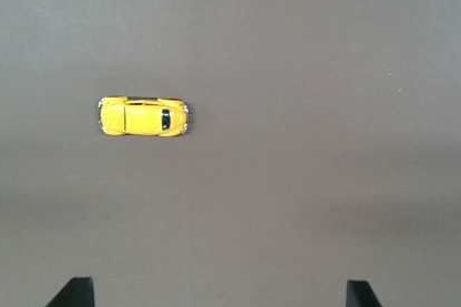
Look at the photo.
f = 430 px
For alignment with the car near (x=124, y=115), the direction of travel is left.
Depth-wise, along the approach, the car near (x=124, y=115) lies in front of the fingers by thirty-five centimetres.
